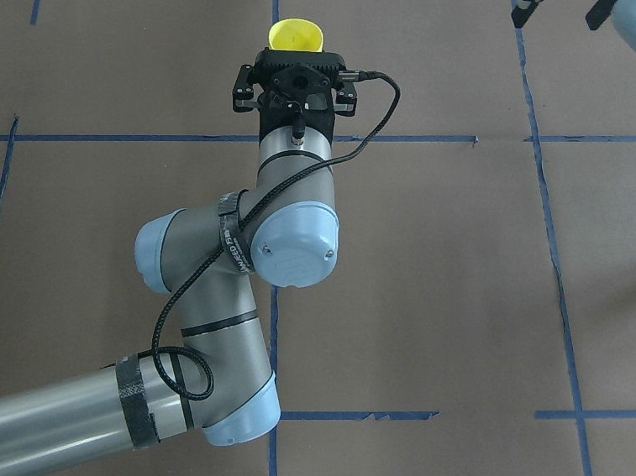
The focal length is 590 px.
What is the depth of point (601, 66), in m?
0.944
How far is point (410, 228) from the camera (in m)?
0.850
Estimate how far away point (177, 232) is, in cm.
54.5
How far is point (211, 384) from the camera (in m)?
0.522
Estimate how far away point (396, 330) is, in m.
0.796
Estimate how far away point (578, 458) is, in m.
0.740
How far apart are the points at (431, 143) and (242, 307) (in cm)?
47.8
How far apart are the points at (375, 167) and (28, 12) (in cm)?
63.0
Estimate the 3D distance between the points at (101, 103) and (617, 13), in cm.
72.1
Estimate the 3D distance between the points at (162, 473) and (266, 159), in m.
0.434
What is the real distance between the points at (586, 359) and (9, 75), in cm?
94.9
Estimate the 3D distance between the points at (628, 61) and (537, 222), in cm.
33.1
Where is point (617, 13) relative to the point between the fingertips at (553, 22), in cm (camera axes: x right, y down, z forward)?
-4.4, 5.9, -20.6
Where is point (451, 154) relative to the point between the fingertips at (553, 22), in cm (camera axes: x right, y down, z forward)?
-4.5, 12.4, 24.4
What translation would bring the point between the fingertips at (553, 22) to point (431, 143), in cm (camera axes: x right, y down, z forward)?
-7.4, 10.6, 24.9
